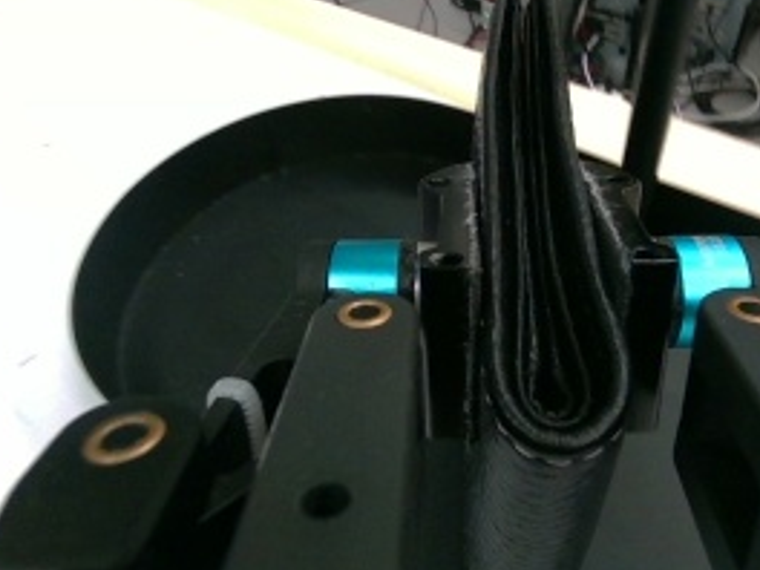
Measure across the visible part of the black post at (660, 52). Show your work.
Actual size: about 1.2 cm
Edge pixels: (638, 47), (683, 58)
Size in pixels = sqrt((683 - 638)^2 + (58 - 47)^2) = 46 px
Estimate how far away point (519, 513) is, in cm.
9.2
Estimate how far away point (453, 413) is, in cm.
9.7
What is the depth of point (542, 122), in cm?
9.8
